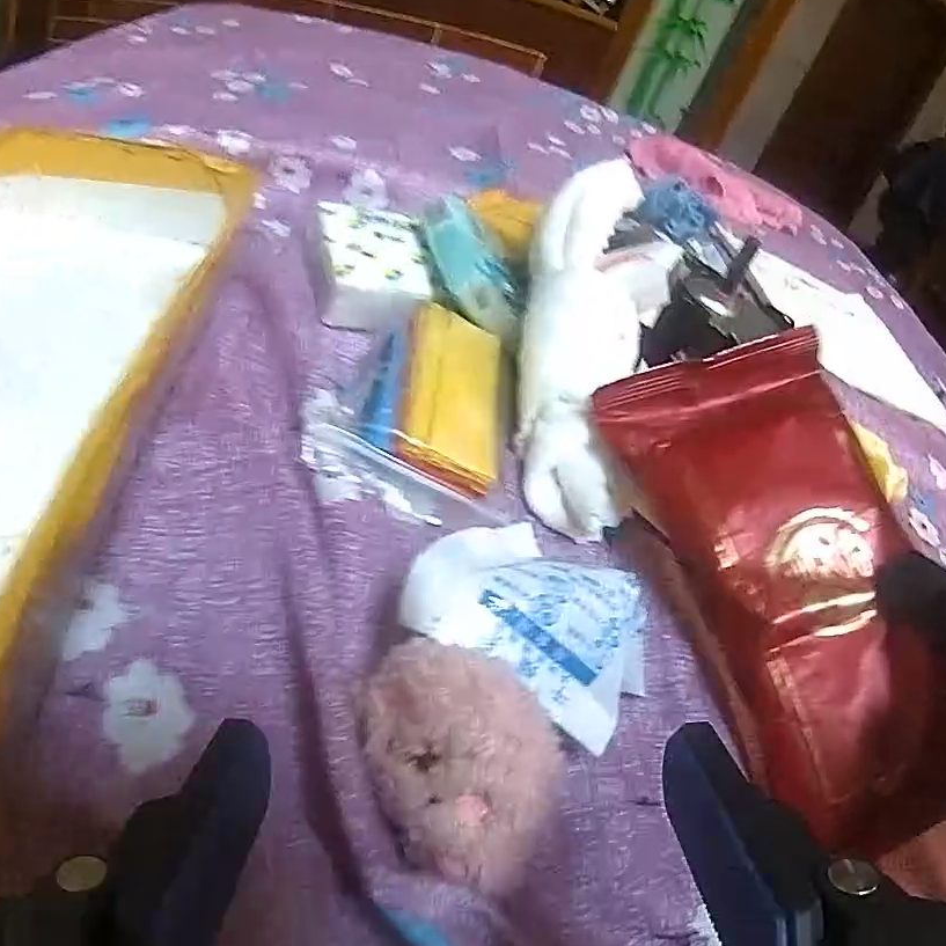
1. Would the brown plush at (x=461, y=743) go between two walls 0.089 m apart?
yes
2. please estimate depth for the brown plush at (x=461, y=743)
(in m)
The brown plush at (x=461, y=743) has a depth from the camera of 0.147 m.
